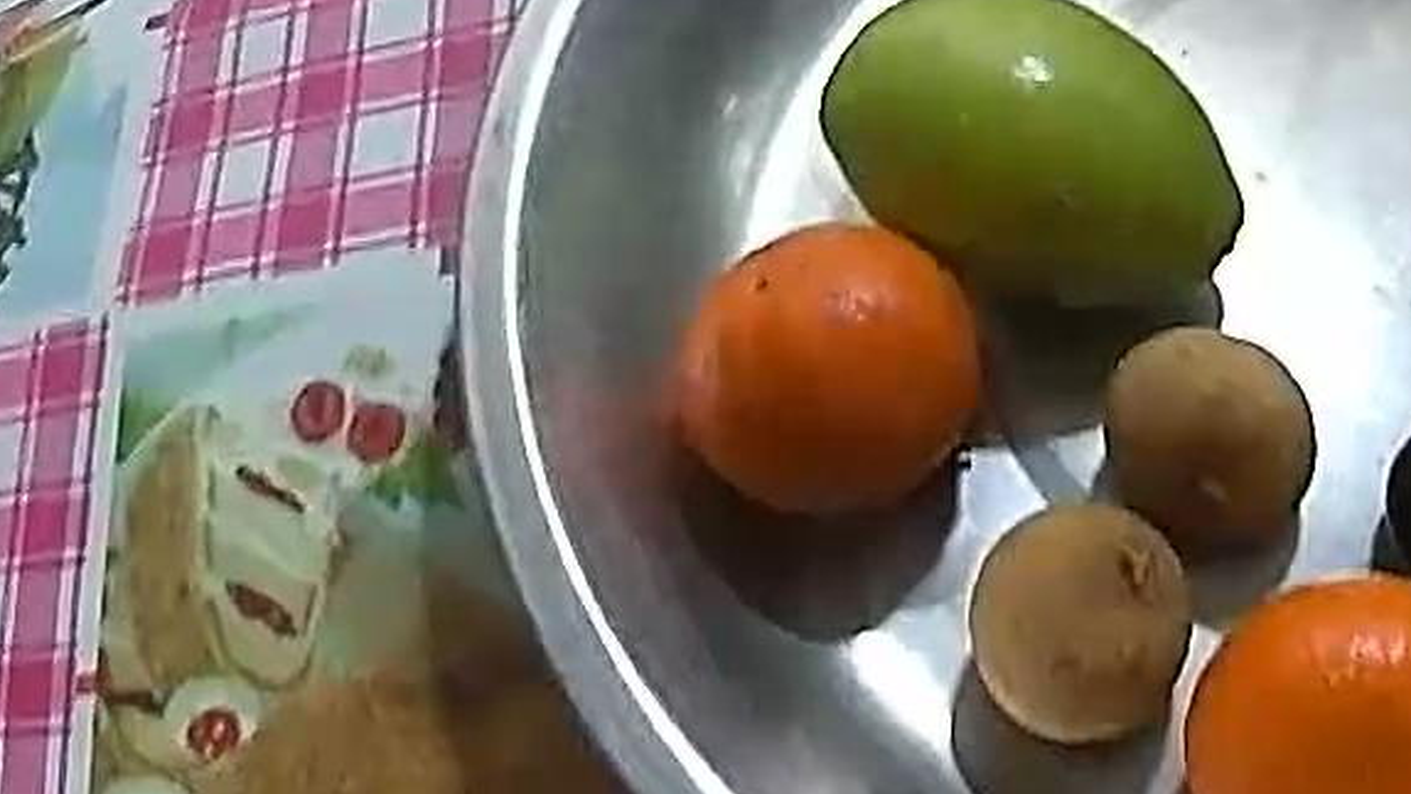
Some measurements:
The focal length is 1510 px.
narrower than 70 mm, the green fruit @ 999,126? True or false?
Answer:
True
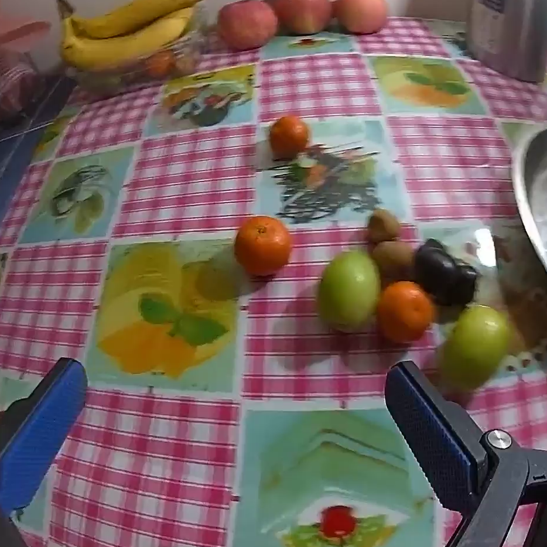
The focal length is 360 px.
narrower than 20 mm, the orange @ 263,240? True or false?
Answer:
False
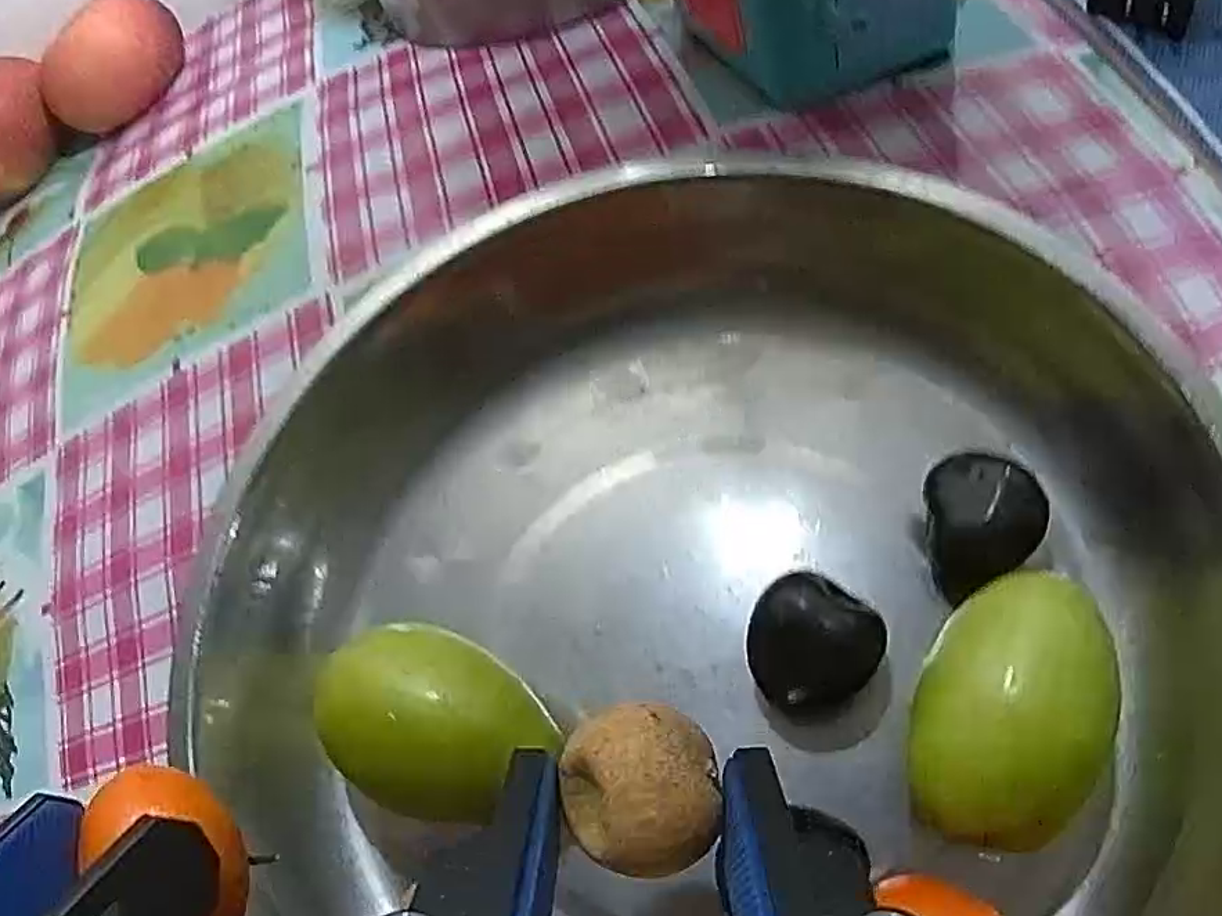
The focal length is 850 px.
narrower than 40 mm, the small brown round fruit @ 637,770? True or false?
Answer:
True
